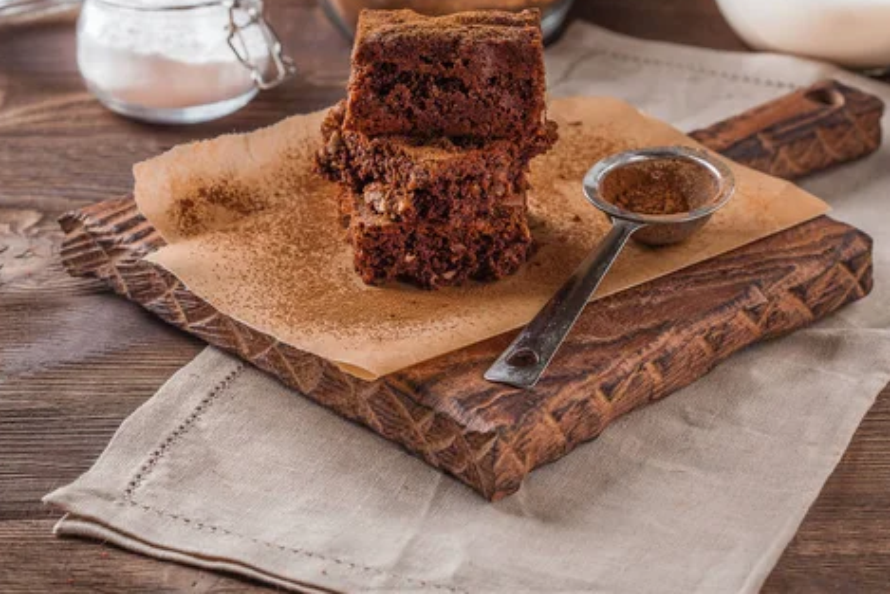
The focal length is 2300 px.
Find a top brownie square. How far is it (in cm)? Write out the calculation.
Location: (448, 74)
Endpoints: (350, 76), (545, 74)
Apparent size = √((545 − 350)² + (76 − 74)²) = 195 px
Real size ≈ 6.4 cm
Depth = focal length × real size / apparent size = 2300 × 6.4 / 195 = 75.5 cm
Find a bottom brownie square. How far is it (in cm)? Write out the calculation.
Location: (437, 245)
Endpoints: (350, 241), (530, 245)
Apparent size = √((530 − 350)² + (245 − 241)²) = 180 px
Real size ≈ 5.9 cm
Depth = focal length × real size / apparent size = 2300 × 5.9 / 180 = 75.4 cm
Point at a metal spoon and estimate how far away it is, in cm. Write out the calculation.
Location: (634, 213)
Endpoints: (496, 382), (699, 150)
Apparent size = √((699 − 496)² + (382 − 150)²) = 308 px
Real size ≈ 10.5 cm
Depth = focal length × real size / apparent size = 2300 × 10.5 / 308 = 78.4 cm
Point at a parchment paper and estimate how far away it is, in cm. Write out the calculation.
Location: (386, 331)
Endpoints: (152, 257), (824, 211)
Apparent size = √((824 − 152)² + (257 − 211)²) = 674 px
Real size ≈ 23.0 cm
Depth = focal length × real size / apparent size = 2300 × 23.0 / 674 = 78.5 cm
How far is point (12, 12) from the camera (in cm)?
99.1
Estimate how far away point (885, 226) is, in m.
0.849
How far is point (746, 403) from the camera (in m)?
0.742
